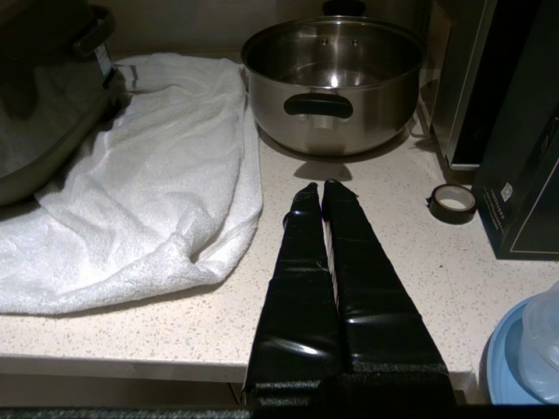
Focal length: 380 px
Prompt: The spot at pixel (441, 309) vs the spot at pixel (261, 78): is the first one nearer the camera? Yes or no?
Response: yes

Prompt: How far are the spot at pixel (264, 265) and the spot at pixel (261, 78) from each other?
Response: 23.4 cm

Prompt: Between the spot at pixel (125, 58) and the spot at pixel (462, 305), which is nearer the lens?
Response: the spot at pixel (462, 305)

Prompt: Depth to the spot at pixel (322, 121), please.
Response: 45.9 cm

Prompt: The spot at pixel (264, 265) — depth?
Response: 39.7 cm

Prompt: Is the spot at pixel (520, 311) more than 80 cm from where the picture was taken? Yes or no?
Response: no

